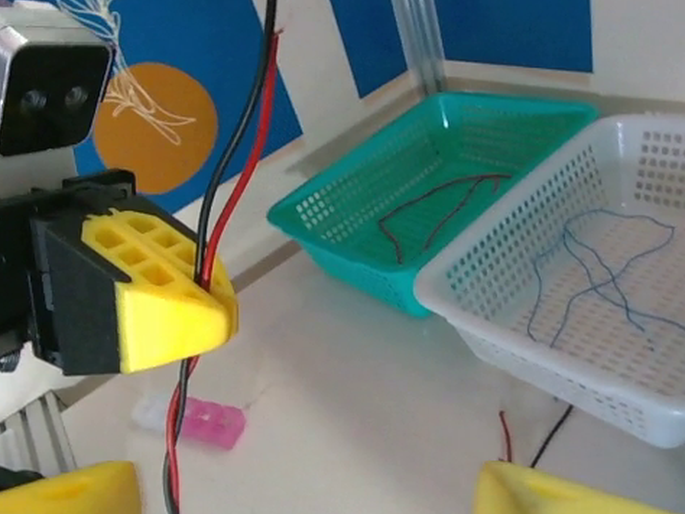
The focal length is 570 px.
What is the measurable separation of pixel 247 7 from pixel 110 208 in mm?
601

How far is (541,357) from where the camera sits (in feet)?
1.384

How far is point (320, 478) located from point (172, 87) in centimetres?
50.0

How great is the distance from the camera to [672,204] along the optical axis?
0.648m

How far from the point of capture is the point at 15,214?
0.193m

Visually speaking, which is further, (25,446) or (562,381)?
(25,446)

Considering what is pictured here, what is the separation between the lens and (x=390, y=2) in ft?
2.801

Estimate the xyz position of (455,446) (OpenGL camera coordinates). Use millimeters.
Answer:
(100, -169, -504)

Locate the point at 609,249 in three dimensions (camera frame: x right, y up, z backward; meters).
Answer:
(0.288, 0.008, -0.637)

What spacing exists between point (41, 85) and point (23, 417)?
2.237 ft

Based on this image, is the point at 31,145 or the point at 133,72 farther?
the point at 133,72

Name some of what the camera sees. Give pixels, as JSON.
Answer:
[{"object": "dark cable", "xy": [455, 184]}, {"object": "thin grey cable", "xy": [593, 280]}]

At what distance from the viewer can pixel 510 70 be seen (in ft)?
2.653

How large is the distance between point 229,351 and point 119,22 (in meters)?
0.411

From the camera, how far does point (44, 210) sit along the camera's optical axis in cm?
20.4

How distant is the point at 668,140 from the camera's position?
2.059 ft

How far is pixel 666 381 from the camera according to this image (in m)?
0.490

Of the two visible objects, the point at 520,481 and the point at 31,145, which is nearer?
the point at 520,481
